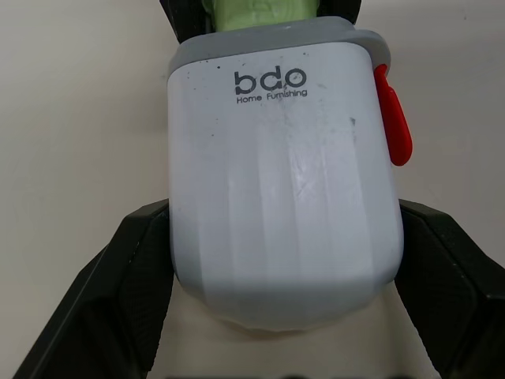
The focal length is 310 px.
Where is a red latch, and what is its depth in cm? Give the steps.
Pixel: (393, 126)
Edge pixels: (383, 65), (404, 164)
Span in pixels = √((404 - 383)² + (164 - 65)²) = 101 px
True span ≈ 3.2 cm
Depth = focal length · true span / span in pixels = 310 · 3.2 / 101 = 9.8 cm
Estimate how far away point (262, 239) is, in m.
0.071
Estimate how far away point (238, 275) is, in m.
0.070
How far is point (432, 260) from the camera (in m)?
0.070
